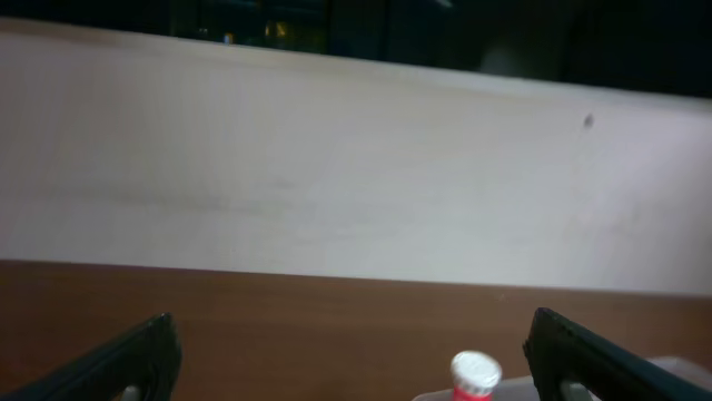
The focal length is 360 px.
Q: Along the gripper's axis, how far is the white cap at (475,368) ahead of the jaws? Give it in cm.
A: 11.7 cm from the fingertips.
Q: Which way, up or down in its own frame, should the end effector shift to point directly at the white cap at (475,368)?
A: You'd move down.
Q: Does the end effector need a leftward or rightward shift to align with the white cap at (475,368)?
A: Right, that's it.
